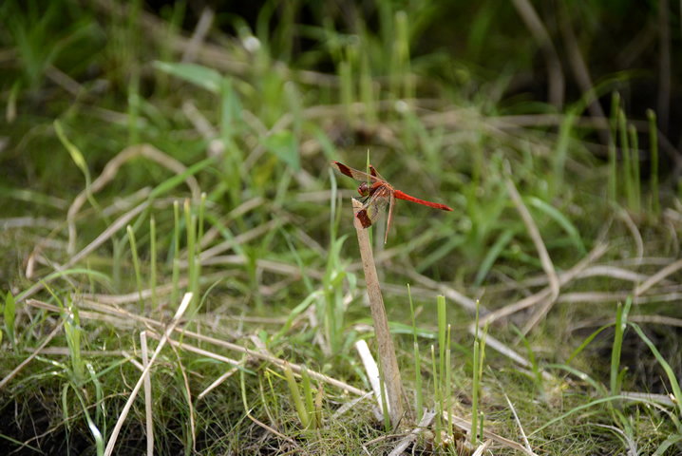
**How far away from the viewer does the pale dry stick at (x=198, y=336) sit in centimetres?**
28.5 cm

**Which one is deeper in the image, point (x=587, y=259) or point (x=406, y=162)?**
Point (x=406, y=162)

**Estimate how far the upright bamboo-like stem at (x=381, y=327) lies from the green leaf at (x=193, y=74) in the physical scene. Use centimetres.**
23.9 cm

